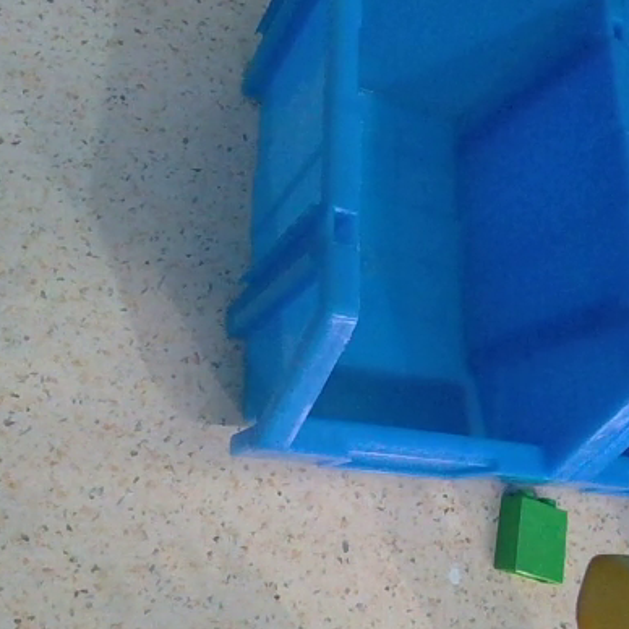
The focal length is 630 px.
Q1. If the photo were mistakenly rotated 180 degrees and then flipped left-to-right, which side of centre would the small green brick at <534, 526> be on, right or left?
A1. right

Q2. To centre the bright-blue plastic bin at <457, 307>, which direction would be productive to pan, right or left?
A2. right

